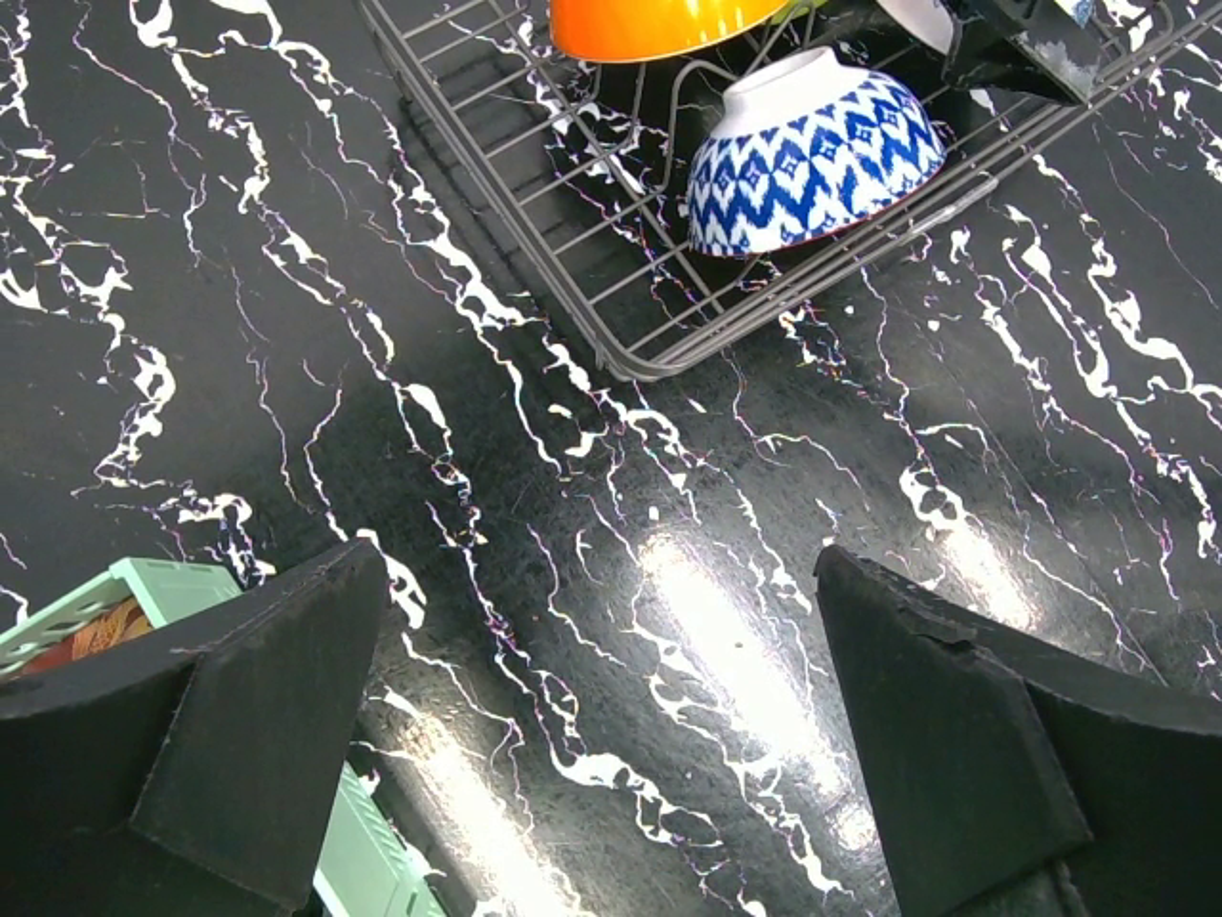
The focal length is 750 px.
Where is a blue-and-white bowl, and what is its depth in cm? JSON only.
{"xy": [821, 142], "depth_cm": 29.3}
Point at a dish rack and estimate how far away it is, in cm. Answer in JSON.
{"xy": [575, 151], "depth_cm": 39.5}
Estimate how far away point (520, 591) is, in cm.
35.1
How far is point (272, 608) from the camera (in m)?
0.102
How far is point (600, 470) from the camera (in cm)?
36.6
